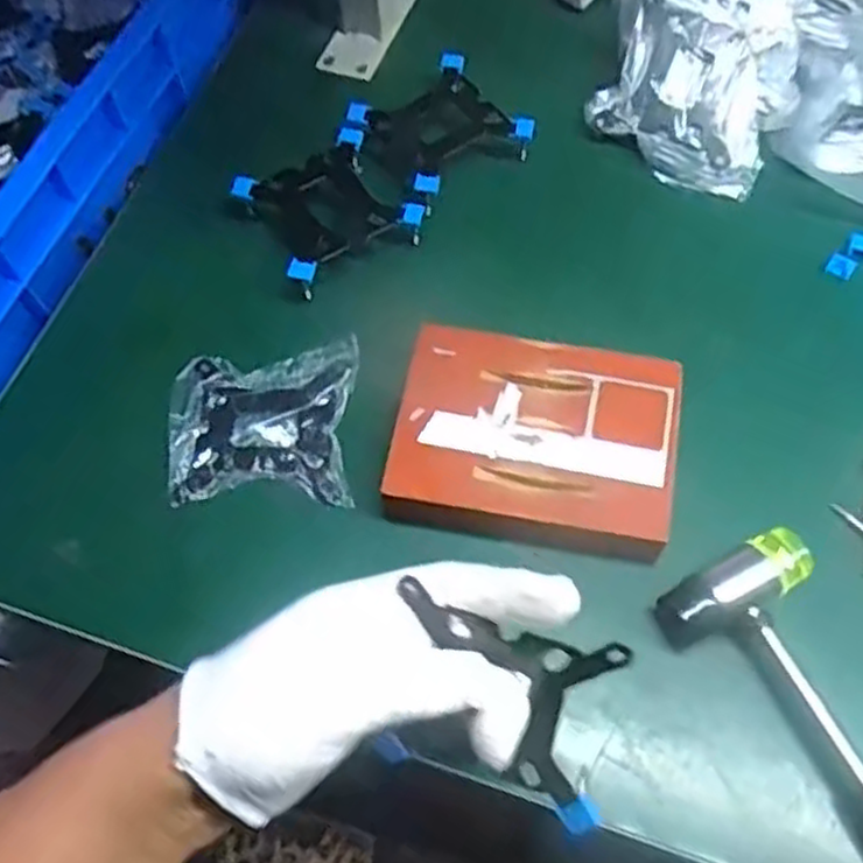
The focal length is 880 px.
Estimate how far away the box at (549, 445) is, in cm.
44.4
